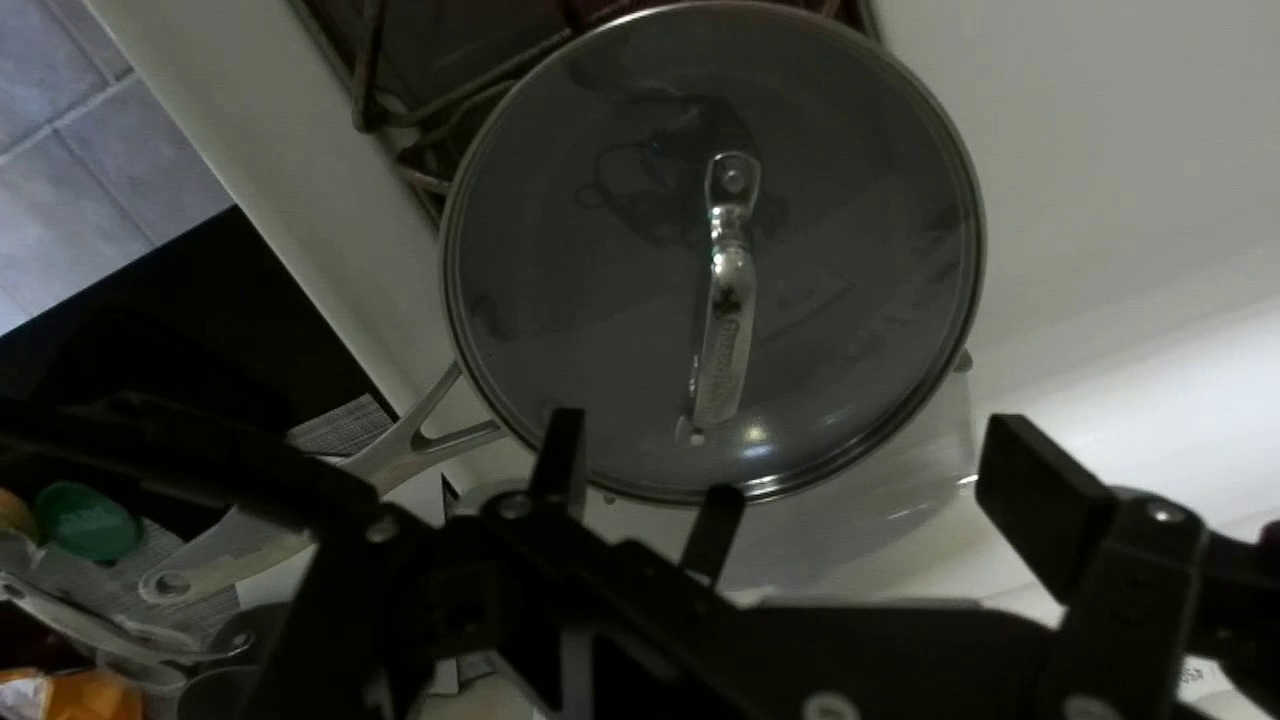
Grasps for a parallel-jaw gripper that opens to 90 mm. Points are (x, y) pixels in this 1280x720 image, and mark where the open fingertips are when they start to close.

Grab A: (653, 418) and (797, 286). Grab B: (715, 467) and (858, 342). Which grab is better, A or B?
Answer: A

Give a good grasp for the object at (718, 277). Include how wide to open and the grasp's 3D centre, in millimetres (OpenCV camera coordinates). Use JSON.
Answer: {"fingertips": [[674, 313], [772, 322]], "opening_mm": 38, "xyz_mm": [31, -18, 288]}

